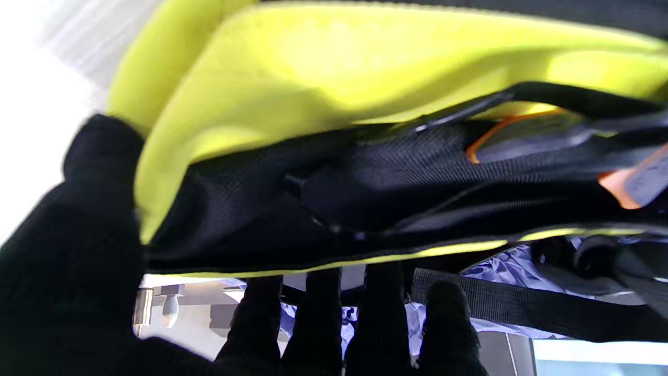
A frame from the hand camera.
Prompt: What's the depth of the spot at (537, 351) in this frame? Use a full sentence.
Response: The spot at (537, 351) appears at a camera distance of 0.391 m.

